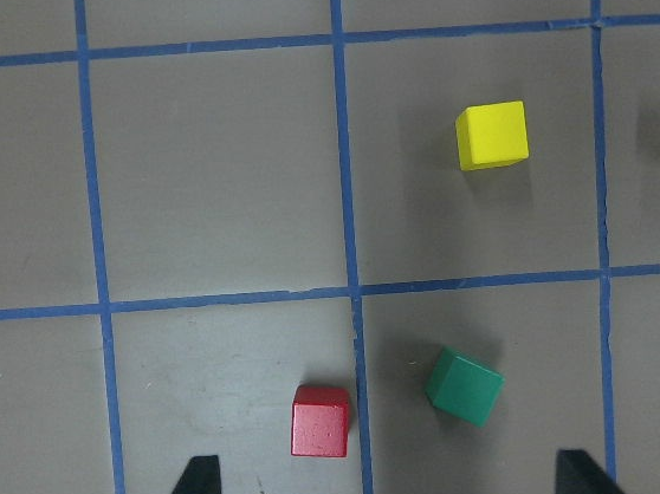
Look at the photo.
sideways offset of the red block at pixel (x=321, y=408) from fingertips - 1.3 inches to the left
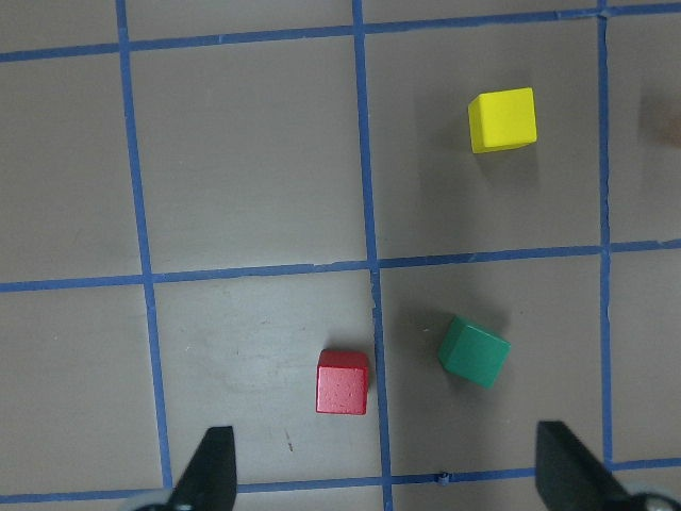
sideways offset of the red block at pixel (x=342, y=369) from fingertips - 0.6 inches to the left
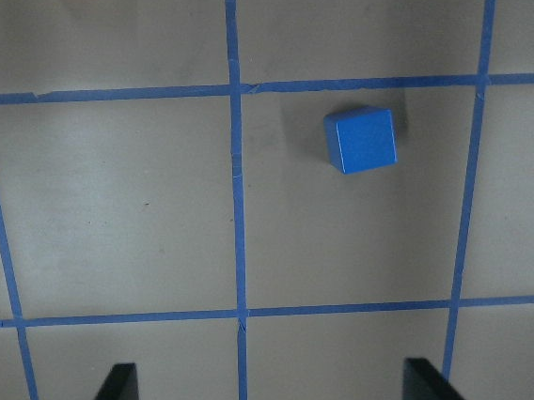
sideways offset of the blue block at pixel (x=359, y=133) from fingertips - 3.8 inches to the right
